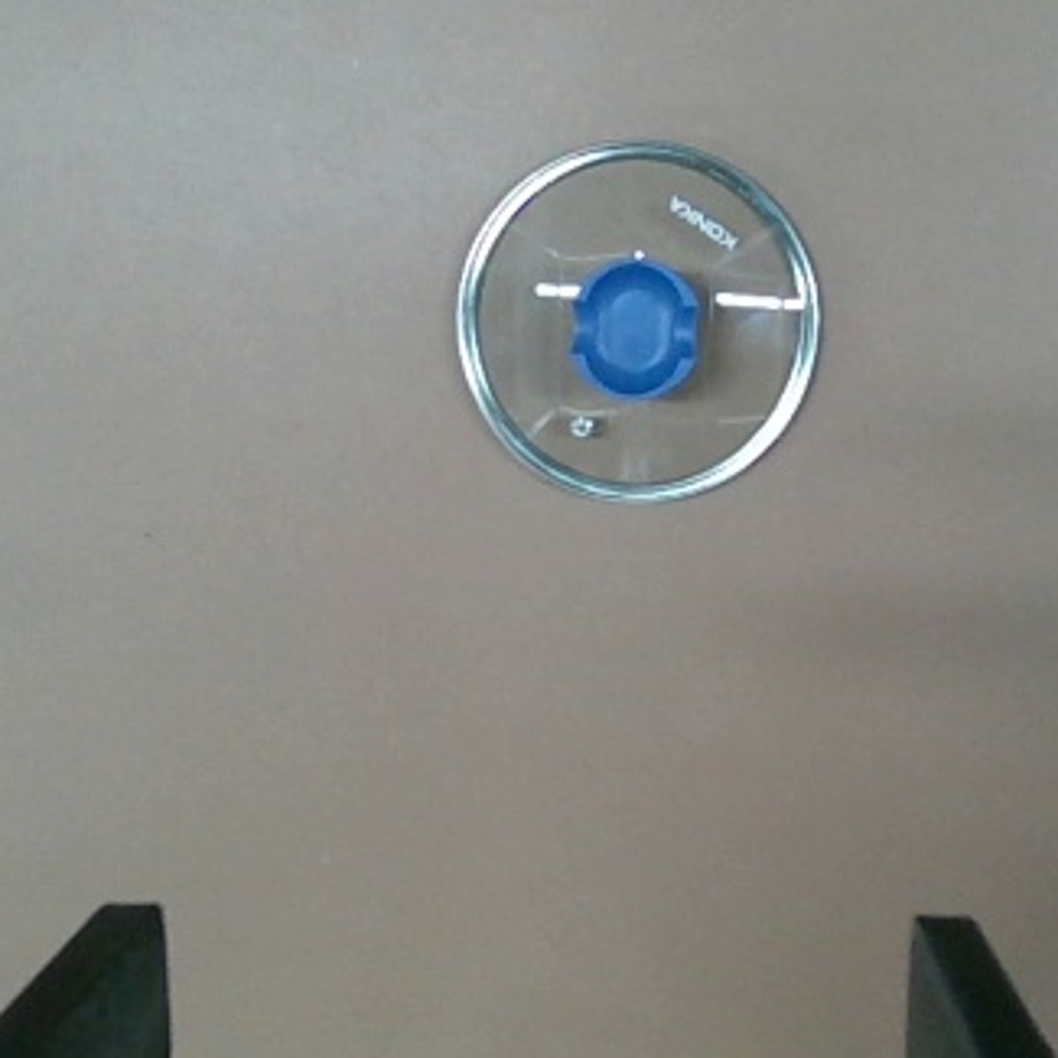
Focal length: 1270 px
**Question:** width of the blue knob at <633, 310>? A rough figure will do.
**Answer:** The width across the blue knob at <633, 310> works out to 51 mm.

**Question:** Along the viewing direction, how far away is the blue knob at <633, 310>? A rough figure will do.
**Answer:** The blue knob at <633, 310> sits 548 mm from the camera.

